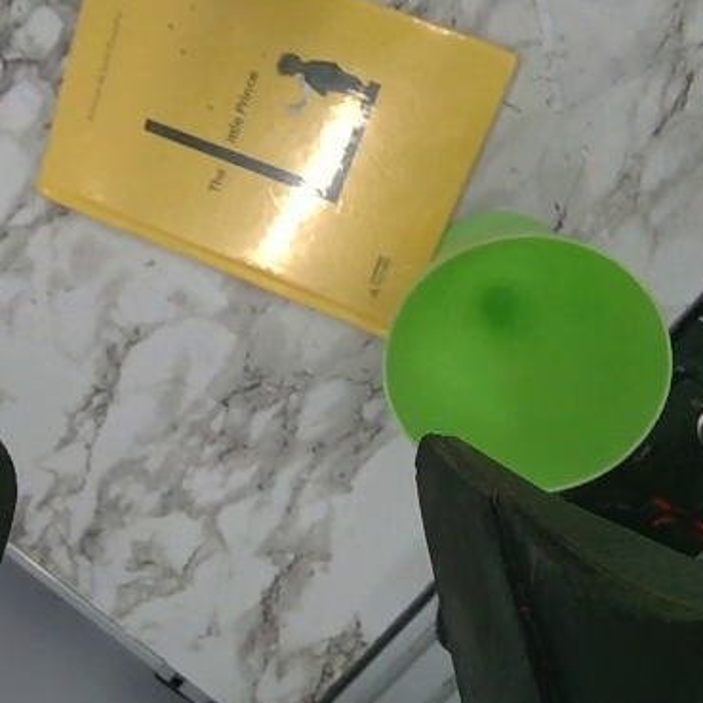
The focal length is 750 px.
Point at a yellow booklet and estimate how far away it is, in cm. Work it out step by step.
Location: (275, 126)
Endpoints: (71, 58), (458, 198)
Span in the image = √((458 − 71)² + (198 − 58)²) = 412 px
Physical span ≈ 21.4 cm
Depth = focal length × physical span / span in the image = 750 × 21.4 / 412 = 39.0 cm
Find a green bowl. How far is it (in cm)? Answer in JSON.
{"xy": [576, 340], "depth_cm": 26.9}
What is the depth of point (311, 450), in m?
0.429
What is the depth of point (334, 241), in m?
0.382
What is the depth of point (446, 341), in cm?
29.5
